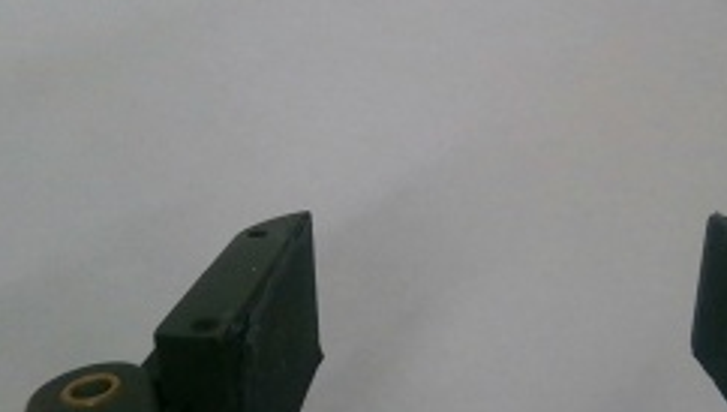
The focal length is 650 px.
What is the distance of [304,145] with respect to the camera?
18.2 centimetres

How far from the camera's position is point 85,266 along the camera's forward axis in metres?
0.154

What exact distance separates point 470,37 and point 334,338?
0.367 feet

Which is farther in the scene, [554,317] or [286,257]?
[554,317]

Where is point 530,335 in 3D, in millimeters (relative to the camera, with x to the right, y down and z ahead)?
(45, 35, 170)

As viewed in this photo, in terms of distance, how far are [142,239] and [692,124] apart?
182 mm

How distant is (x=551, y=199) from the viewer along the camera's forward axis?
0.630ft

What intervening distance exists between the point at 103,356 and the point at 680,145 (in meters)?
0.186

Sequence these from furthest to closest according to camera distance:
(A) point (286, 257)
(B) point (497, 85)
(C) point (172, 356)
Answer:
(B) point (497, 85), (A) point (286, 257), (C) point (172, 356)

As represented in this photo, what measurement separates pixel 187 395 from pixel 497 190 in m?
0.133

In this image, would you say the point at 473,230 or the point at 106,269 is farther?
the point at 473,230

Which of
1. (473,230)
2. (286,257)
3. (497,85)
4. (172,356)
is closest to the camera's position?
(172,356)

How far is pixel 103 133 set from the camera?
0.560 feet

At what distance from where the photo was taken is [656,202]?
0.201m

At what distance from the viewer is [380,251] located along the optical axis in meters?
0.172

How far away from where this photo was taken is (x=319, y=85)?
0.630 ft

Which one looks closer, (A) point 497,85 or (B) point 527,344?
(B) point 527,344

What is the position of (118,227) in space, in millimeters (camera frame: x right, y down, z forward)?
(-57, 5, 160)

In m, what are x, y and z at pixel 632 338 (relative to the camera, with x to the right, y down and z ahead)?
(0.077, 0.038, 0.176)

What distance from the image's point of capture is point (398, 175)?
0.184 meters

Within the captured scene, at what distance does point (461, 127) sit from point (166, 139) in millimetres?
82

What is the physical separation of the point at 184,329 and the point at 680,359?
15.5 centimetres

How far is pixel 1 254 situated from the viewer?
0.152 meters
